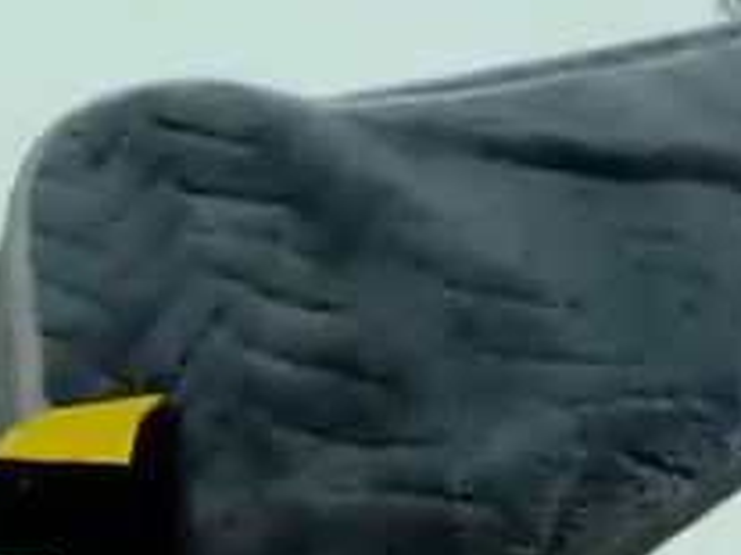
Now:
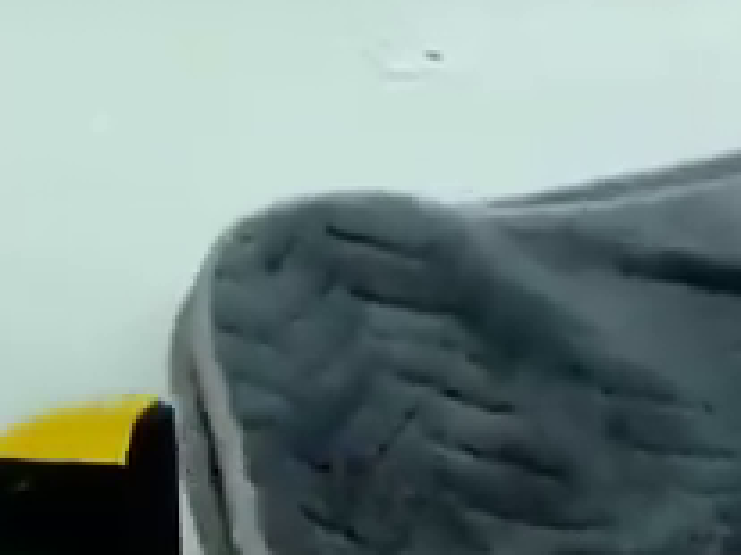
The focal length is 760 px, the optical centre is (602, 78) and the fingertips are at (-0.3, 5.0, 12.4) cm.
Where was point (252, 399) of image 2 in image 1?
[60, 306]
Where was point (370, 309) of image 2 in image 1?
[194, 202]
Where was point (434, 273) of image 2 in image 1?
[264, 160]
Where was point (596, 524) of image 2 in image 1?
[427, 443]
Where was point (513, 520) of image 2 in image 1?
[330, 440]
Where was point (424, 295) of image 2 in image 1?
[251, 184]
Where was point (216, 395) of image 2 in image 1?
[21, 303]
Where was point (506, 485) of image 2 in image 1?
[324, 397]
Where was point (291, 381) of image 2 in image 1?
[101, 284]
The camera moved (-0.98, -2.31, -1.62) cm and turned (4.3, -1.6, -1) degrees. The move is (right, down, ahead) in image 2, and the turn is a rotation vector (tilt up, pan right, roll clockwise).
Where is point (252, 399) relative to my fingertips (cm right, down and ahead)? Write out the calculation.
Same point in image 1: (60, 306)
Lens distortion: too large to triangulate
Depth by eye ~ 15.6 cm
Right of the camera ~ -8.4 cm
Down from the camera ~ 7.7 cm
Offset = (right, down, depth) - fingertips = (-8.4, 7.7, 15.6) - (-0.3, 5.0, 12.4) = (-8.1, 2.7, 3.2) cm
Is that point where the fingertips would close? no
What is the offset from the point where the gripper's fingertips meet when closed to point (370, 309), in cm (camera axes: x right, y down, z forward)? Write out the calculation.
Same point in image 1: (194, 202)
Lens distortion: too large to triangulate
Depth by eye ~ 19.7 cm
Right of the camera ~ -6.4 cm
Down from the camera ~ 6.4 cm
Offset = (right, down, depth) - fingertips = (-6.4, 6.4, 19.7) - (-0.3, 5.0, 12.4) = (-6.1, 1.4, 7.3) cm
Is that point where the fingertips would close? no
